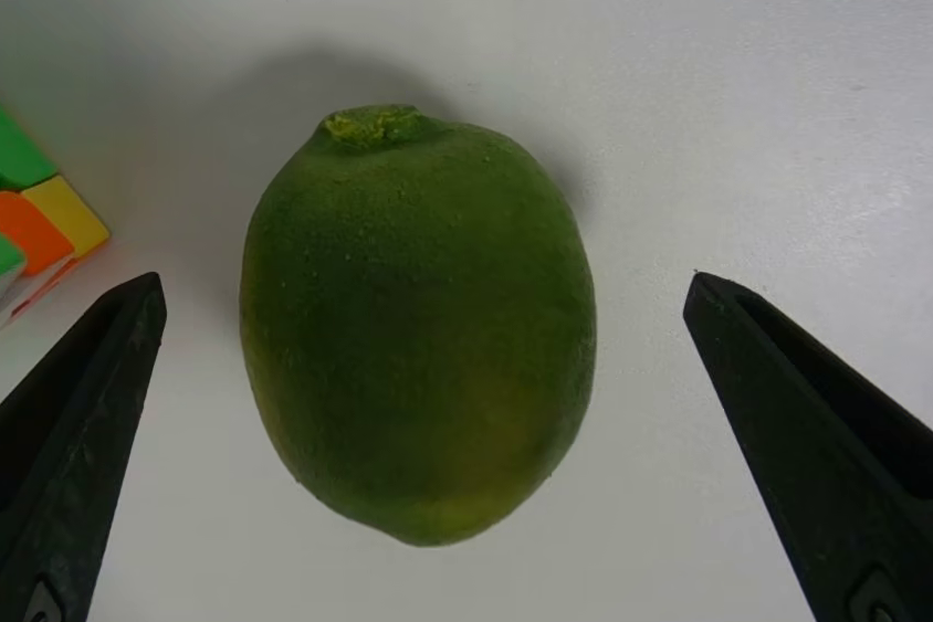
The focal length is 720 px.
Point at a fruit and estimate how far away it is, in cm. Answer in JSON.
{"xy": [418, 322], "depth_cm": 10.7}
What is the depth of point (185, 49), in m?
0.160
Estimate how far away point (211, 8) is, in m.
0.155
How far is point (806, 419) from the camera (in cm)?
9.0
